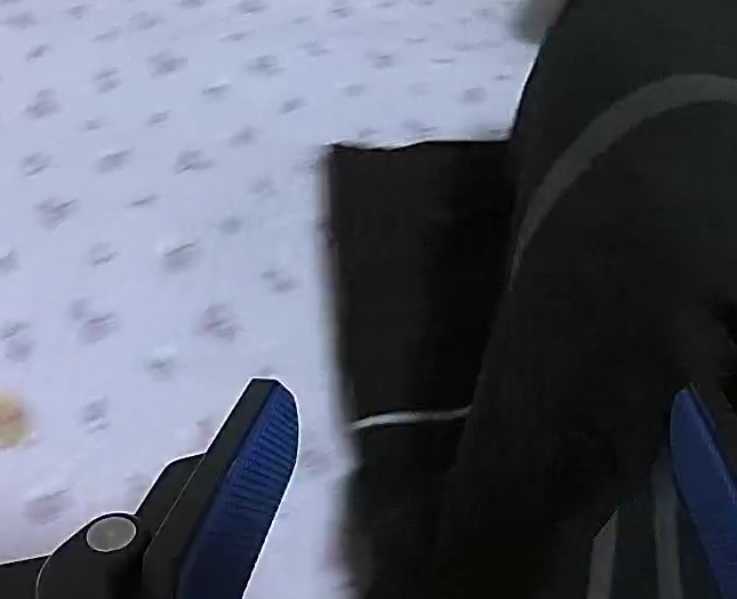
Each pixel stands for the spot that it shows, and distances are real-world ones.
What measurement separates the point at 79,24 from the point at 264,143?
135 millimetres

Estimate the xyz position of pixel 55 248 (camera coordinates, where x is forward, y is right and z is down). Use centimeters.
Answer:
(28.6, -13.7, -1.8)

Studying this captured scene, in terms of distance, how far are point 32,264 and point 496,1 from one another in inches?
14.33

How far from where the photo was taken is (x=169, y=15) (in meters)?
0.37

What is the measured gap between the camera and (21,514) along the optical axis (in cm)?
23.1

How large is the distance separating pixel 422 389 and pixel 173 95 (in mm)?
197

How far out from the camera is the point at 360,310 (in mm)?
288

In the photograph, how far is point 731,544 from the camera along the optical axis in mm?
81

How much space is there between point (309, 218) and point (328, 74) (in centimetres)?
10.3

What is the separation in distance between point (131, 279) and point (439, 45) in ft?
0.82

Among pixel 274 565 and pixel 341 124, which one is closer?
pixel 274 565

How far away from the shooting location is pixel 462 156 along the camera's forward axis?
0.33m

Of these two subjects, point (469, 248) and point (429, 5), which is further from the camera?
point (429, 5)

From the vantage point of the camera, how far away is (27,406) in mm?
252

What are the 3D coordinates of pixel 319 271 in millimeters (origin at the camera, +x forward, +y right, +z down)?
(313, -22, -12)

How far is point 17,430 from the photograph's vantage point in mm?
246

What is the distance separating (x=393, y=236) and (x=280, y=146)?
0.08m

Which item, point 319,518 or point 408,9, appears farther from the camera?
point 408,9

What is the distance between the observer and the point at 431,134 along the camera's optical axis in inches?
14.90

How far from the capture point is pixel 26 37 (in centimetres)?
33.7

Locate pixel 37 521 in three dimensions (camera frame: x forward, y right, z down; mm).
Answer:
(231, -124, 84)
